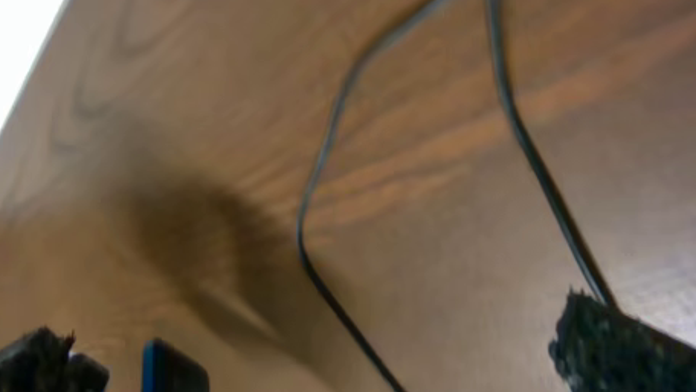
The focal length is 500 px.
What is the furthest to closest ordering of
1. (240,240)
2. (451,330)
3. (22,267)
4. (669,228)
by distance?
(22,267)
(240,240)
(451,330)
(669,228)

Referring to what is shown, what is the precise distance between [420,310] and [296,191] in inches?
4.47

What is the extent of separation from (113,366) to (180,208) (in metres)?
0.26

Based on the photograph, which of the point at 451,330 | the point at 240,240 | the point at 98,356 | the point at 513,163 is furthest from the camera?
the point at 98,356

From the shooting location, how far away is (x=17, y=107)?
0.60 metres

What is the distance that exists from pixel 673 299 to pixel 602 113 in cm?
8.6

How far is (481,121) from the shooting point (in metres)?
0.27

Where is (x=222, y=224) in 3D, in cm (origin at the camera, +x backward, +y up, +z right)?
(-39.9, -2.4, -10.4)

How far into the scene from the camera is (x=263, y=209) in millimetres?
368

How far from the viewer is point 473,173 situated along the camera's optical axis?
27.2cm

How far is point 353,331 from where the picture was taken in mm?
339

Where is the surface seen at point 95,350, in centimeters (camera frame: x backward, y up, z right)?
(-58.3, -19.0, -31.0)

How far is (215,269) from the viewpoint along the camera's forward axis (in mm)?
415

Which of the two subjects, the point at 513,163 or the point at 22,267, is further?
the point at 22,267

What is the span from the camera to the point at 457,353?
29.8 centimetres

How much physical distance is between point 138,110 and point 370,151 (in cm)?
25.4

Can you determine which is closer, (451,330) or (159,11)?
(451,330)

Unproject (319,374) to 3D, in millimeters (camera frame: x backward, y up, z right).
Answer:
(-365, -129, -22)

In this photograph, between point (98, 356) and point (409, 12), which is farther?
point (98, 356)

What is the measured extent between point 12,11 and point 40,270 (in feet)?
1.18

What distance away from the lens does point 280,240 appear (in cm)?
36.4

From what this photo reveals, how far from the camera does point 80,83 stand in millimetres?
495

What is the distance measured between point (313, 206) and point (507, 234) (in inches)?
5.07
